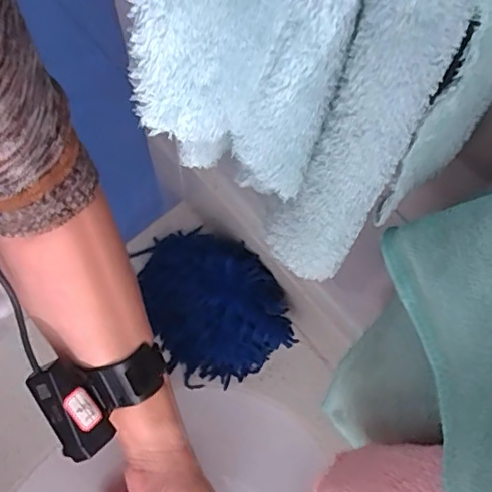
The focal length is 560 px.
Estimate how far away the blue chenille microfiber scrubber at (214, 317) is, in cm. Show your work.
Opposite edges: (180, 230), (242, 380)
Actual size ≈ 16.7 cm
Apparent size = √((242 - 180)² + (380 - 230)²) = 162 px
Depth = focal length × actual size / apparent size = 560 × 16.7 / 162 = 57.7 cm
